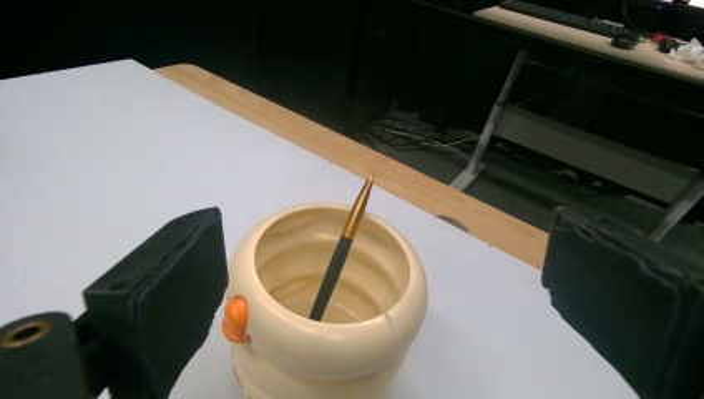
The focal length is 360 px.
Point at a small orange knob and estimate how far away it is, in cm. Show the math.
Location: (234, 320)
Opposite edges: (235, 296), (235, 343)
Apparent size = 343 - 296 = 47 px
Real size ~ 2.1 cm
Distance = focal length * real size / apparent size = 360 * 2.1 / 47 = 16.1 cm
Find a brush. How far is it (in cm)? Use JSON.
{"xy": [341, 253], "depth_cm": 20.1}
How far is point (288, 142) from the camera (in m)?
0.441
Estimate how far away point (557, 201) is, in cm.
176.5
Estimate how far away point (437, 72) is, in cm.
194.1
